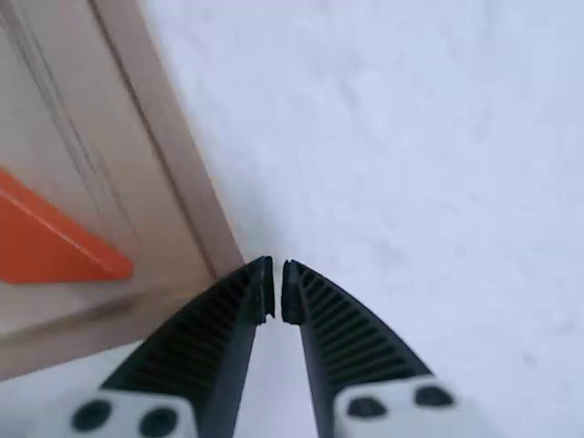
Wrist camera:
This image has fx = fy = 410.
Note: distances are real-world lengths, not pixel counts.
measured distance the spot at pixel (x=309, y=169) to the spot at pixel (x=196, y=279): 5.0 cm.
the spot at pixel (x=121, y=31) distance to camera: 10.8 cm.
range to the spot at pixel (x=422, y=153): 12.7 cm.
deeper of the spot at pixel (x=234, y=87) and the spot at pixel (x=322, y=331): The spot at pixel (x=234, y=87).
